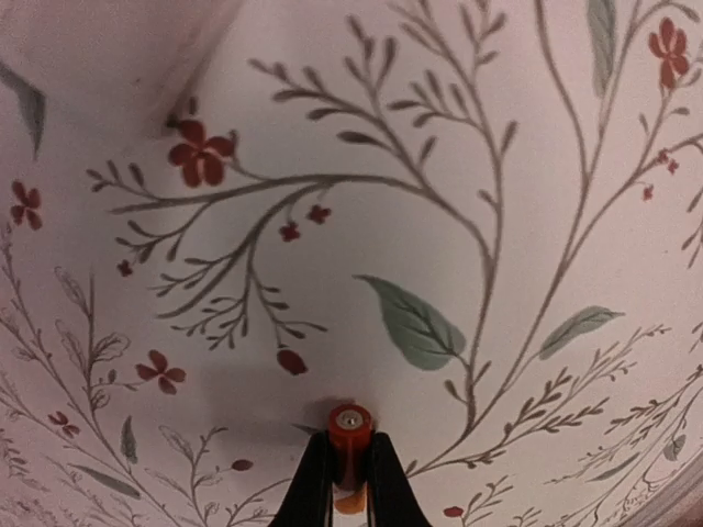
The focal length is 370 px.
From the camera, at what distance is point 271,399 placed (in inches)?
3.52

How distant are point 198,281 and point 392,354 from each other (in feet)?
0.151

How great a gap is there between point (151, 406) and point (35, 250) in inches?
2.11

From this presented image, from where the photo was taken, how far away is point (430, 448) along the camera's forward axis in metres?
0.100

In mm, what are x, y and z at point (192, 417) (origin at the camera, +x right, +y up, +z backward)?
(-44, -45, -93)

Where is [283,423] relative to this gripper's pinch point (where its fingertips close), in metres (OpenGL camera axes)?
(-0.018, 0.008, -0.001)

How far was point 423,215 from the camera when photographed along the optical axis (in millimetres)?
70

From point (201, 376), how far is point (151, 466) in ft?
0.191

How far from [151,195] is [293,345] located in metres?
0.044

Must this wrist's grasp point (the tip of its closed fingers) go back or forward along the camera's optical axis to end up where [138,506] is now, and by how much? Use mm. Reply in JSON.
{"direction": "forward", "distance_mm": 29}

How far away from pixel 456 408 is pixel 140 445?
10.1 centimetres

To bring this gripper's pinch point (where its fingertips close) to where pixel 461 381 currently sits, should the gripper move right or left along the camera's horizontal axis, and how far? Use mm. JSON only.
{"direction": "right", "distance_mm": 28}

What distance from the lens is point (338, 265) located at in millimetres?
74

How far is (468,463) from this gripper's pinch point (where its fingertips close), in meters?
0.043

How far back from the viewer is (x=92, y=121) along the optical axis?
59 millimetres

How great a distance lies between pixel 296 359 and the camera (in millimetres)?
84

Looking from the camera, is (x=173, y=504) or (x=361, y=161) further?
(x=173, y=504)

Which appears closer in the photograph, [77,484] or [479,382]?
[479,382]

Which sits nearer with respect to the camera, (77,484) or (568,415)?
(568,415)

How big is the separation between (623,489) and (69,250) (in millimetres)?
249

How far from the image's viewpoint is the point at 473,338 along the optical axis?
0.082m

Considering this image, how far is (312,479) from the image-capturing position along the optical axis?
0.069m

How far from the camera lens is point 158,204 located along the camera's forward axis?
0.221 feet

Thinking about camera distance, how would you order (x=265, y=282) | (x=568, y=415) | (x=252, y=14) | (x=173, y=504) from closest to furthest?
(x=252, y=14), (x=265, y=282), (x=568, y=415), (x=173, y=504)

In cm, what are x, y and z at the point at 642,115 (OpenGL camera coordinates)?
(6.4, 3.1, -6.0)

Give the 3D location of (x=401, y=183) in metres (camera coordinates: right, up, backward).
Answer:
(0.010, 0.013, -0.067)

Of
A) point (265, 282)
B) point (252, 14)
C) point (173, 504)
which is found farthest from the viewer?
point (173, 504)
